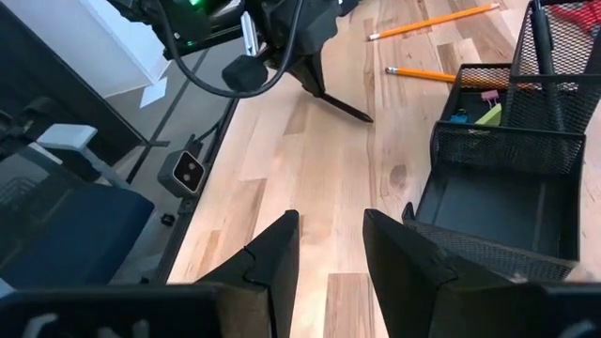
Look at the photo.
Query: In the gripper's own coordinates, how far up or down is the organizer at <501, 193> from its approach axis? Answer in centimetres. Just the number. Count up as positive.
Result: -5.6
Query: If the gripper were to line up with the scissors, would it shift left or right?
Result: right
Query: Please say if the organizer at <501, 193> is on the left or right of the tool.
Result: right
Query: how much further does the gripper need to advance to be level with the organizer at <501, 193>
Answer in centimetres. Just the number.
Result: 14.4
